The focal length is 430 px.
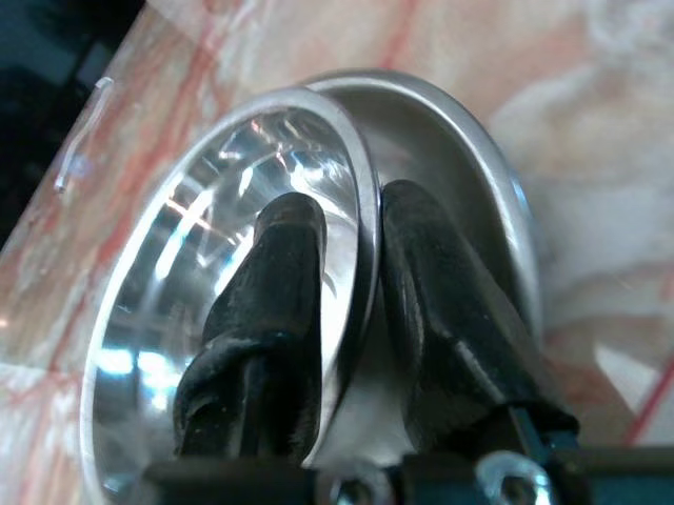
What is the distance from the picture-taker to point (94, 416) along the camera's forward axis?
0.503 ft

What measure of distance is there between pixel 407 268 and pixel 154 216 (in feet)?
0.461

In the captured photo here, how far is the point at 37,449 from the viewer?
279 millimetres

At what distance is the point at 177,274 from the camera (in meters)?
0.179

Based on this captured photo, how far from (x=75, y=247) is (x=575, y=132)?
1.429 feet

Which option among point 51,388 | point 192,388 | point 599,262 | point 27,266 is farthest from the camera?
point 27,266

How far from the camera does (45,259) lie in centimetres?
47.0

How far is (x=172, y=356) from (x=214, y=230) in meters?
0.054

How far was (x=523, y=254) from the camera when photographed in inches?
4.36

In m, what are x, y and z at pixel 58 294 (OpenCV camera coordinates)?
(-0.252, 0.043, 0.392)

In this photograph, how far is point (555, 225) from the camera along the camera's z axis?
117mm

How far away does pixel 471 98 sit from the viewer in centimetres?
15.4

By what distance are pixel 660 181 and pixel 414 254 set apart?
0.080 metres

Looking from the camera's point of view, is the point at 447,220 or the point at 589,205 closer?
the point at 447,220

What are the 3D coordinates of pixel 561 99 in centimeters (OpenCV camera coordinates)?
(7.2, -4.7, 13.4)

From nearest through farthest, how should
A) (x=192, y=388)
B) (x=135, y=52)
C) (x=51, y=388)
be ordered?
(x=192, y=388) < (x=51, y=388) < (x=135, y=52)

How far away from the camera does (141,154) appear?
39.3 cm

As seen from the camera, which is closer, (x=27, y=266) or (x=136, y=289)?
(x=136, y=289)

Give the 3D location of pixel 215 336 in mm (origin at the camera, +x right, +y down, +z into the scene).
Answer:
(-18, 14, 65)

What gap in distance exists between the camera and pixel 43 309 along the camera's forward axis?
400 millimetres

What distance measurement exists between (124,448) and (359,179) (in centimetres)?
12.9

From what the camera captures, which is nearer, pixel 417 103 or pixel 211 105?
pixel 417 103
